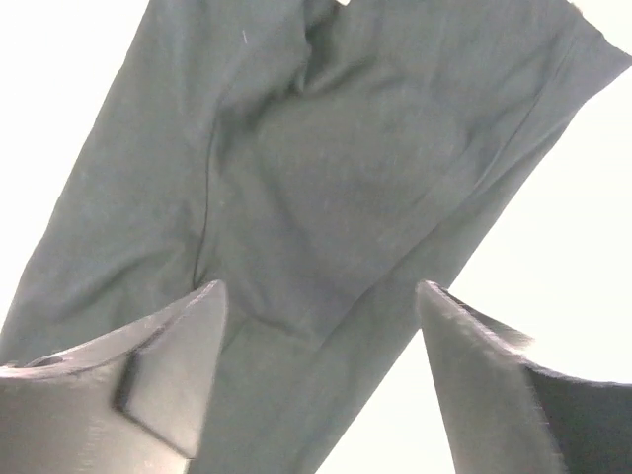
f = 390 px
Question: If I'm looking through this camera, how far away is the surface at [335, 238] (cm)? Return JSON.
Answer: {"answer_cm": 25.6}

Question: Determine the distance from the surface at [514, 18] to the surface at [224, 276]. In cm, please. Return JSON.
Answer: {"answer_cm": 24.1}

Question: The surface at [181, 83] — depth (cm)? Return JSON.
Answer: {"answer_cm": 24.5}

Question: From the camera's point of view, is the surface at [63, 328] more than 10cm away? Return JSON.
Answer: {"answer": true}

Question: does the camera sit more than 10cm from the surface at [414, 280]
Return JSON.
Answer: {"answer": true}

